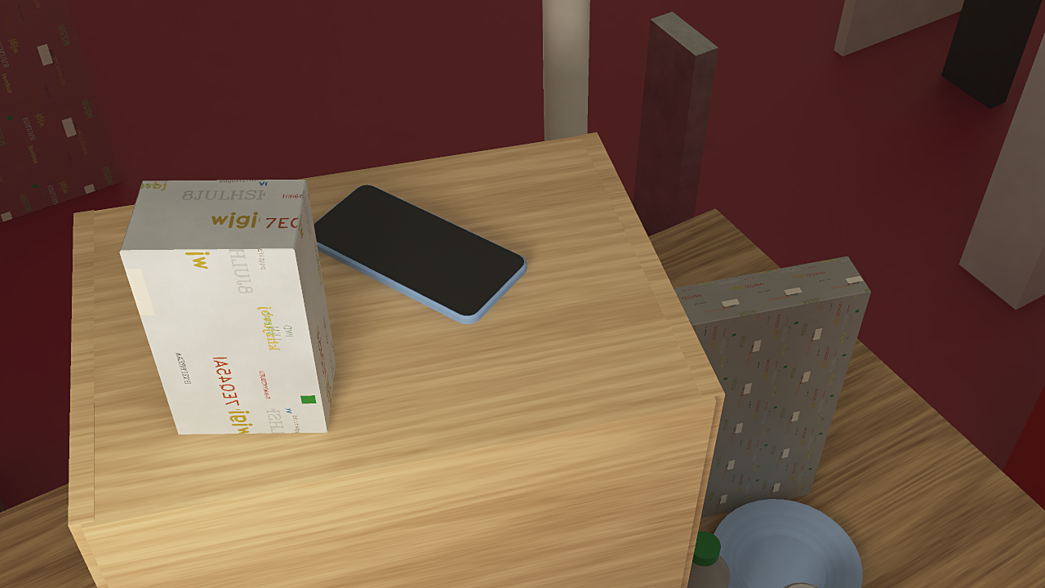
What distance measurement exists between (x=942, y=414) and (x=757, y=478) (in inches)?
56.13

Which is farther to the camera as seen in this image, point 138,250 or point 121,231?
point 121,231

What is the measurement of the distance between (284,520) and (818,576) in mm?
711

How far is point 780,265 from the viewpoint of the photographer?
9.452 feet

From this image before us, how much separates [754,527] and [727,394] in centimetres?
21.2

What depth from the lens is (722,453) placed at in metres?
1.237

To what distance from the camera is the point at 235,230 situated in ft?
2.139

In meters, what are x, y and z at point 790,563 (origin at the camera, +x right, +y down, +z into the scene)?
(0.289, 0.291, 1.273)

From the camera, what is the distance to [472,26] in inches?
142.47

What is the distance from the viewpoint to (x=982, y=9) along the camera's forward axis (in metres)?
3.222

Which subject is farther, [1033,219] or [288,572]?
[1033,219]

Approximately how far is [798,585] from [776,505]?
20.7cm

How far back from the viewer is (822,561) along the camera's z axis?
1275 mm

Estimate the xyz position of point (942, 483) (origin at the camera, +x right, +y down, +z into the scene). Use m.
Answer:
(0.481, 0.218, 1.353)

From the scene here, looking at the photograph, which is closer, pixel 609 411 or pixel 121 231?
pixel 609 411

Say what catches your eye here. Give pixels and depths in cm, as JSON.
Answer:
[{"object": "box", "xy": [775, 372], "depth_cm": 116.1}]

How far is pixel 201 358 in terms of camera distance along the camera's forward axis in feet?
2.306

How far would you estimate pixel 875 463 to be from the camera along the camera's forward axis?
1.373 meters
